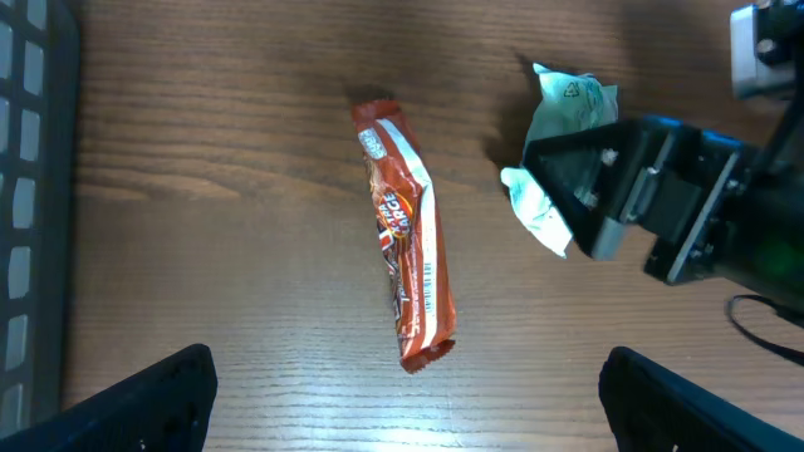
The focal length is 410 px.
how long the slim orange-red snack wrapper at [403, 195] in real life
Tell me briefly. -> The longest measurement of the slim orange-red snack wrapper at [403, 195] is around 16.7 centimetres.
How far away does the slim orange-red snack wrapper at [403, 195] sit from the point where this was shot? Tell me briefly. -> The slim orange-red snack wrapper at [403, 195] lies at roughly 25.8 centimetres from the camera.
